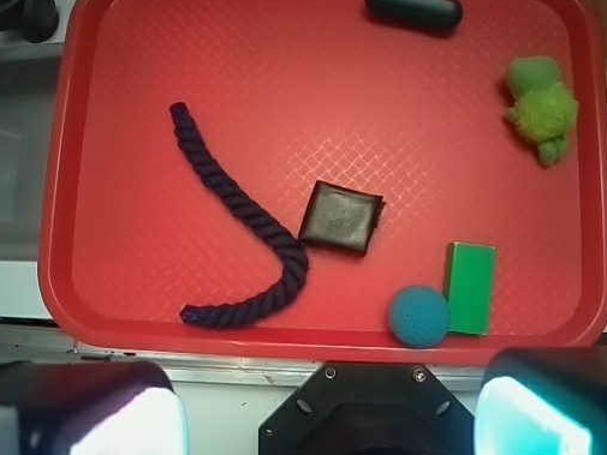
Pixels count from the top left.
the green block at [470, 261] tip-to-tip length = 0.06 m
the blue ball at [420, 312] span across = 0.04 m
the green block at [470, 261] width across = 0.03 m
